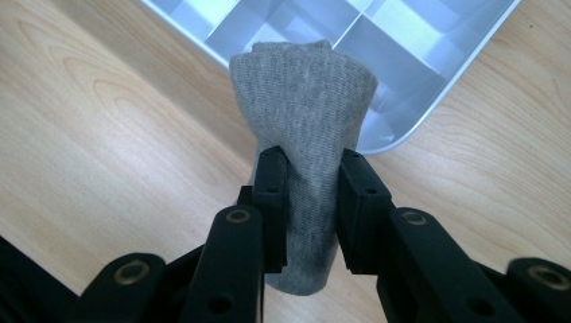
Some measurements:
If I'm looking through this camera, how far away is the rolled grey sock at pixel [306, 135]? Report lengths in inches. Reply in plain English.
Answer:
It's about 3.1 in away.
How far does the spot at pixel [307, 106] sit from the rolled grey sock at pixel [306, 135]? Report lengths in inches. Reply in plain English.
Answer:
Somewhere around 0.3 in.
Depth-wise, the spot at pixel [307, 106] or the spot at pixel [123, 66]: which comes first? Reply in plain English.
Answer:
The spot at pixel [307, 106].
